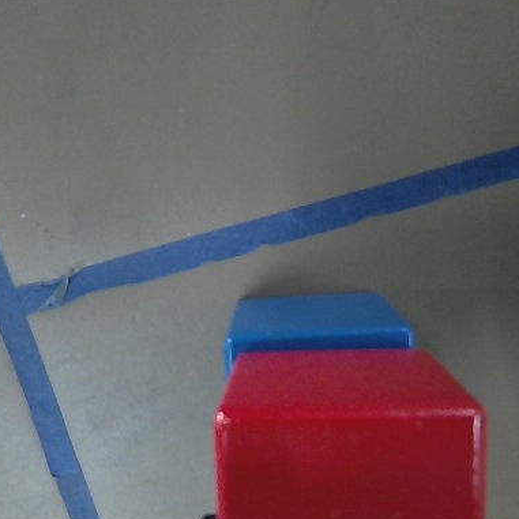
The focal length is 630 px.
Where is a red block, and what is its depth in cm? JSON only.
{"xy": [352, 448], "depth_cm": 11.2}
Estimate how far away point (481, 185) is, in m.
0.201
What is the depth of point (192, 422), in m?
0.217
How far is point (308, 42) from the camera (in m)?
0.190
